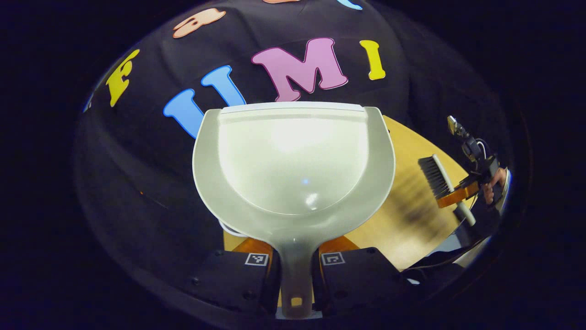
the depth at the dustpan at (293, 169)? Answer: 143 millimetres
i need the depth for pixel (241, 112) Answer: 138 millimetres
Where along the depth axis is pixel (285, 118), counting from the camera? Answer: 143 millimetres
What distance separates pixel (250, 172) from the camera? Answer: 142 millimetres
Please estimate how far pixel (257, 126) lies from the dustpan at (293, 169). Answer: 63 millimetres
